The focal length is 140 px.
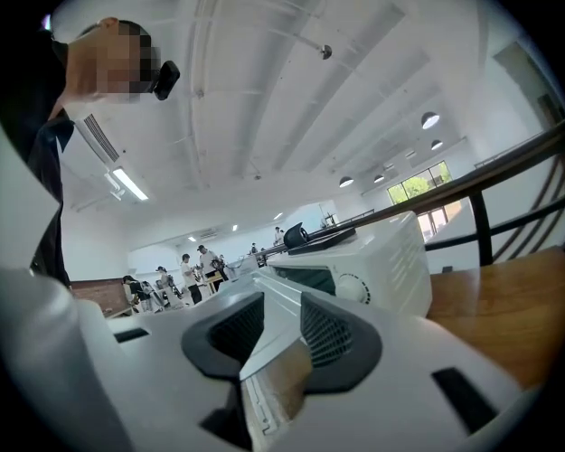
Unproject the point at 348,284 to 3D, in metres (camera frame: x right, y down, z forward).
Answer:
(0.087, 0.077, 0.162)

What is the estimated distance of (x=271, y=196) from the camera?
4442 millimetres

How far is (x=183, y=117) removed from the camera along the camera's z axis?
1.542 m

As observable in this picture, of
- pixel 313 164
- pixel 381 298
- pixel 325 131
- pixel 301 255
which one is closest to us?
pixel 381 298

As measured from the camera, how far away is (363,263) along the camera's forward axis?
0.144 metres

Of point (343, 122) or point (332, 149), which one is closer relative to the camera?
point (343, 122)

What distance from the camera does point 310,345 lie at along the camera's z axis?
83 mm

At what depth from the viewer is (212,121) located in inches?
79.53

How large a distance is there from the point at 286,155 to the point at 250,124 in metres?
1.594

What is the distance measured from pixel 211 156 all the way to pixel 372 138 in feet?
15.873

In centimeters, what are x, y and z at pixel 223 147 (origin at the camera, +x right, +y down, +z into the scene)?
(-137.2, -182.9, 276.9)

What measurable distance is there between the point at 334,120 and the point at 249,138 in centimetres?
224.7

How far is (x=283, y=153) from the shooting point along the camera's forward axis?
148.92 inches

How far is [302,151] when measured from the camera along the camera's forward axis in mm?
3819

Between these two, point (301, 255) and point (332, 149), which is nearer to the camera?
point (301, 255)

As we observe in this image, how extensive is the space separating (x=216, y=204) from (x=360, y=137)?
4864 millimetres

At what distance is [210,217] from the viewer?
371.3cm

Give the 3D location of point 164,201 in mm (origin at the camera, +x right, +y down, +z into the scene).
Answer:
(-3398, -715, 3171)

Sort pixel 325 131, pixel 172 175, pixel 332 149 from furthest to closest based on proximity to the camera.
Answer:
pixel 332 149 → pixel 325 131 → pixel 172 175

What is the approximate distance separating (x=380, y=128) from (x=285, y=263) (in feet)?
16.320

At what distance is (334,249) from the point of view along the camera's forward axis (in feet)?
0.739

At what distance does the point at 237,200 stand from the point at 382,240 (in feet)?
14.005
